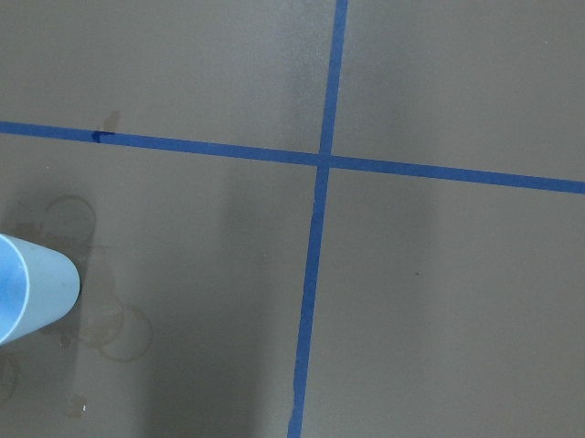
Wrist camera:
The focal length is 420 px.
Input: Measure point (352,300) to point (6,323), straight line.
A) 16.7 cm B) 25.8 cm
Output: B
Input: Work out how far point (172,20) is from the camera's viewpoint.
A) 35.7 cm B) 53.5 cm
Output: A
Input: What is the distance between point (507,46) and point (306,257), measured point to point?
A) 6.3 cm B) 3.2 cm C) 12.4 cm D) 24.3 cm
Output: D
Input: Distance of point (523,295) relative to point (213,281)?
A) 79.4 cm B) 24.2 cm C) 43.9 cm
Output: B
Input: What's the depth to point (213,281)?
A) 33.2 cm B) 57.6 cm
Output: A
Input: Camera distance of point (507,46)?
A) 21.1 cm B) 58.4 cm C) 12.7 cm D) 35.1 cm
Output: D
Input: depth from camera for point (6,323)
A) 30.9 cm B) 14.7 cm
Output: A
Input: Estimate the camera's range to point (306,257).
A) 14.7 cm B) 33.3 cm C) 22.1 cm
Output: B
